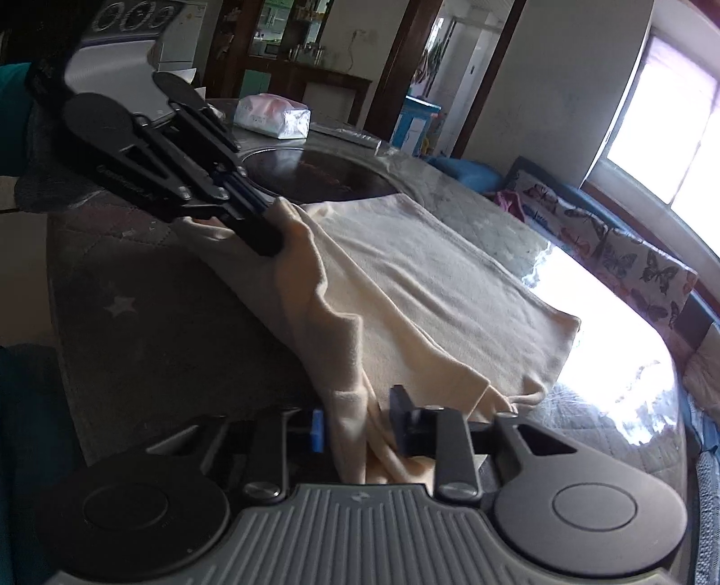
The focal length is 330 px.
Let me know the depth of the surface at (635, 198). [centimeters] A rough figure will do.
171 centimeters

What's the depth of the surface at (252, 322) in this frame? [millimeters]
202 millimeters

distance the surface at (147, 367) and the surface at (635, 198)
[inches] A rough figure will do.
109 inches

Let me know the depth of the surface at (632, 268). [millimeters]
1297 millimeters

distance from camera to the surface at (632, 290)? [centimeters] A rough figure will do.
130 centimeters

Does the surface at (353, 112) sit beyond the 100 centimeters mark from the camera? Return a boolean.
true

